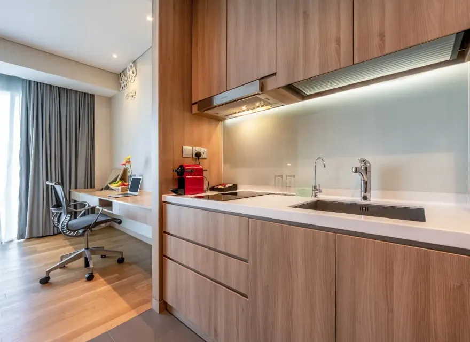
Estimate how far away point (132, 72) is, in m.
3.37
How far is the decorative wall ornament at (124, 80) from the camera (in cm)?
364.6
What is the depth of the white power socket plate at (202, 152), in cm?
187.0
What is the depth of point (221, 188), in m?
1.88
